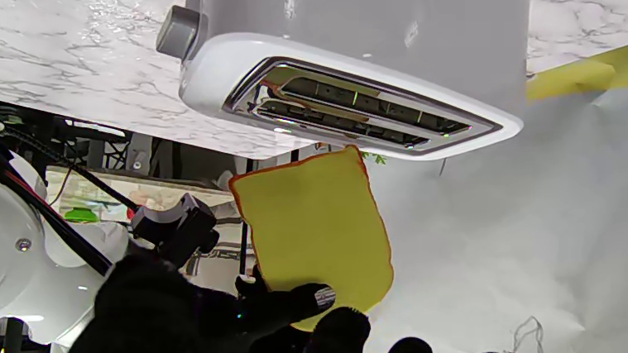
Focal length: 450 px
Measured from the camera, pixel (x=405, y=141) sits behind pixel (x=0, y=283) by 121 mm.
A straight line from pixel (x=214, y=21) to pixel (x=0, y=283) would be 162 mm long.
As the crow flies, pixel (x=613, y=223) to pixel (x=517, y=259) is 177 mm.
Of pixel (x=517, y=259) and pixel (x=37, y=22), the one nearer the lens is pixel (x=37, y=22).
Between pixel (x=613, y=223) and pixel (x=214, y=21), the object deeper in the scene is pixel (x=613, y=223).
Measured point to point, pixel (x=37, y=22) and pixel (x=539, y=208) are 803 mm apart.
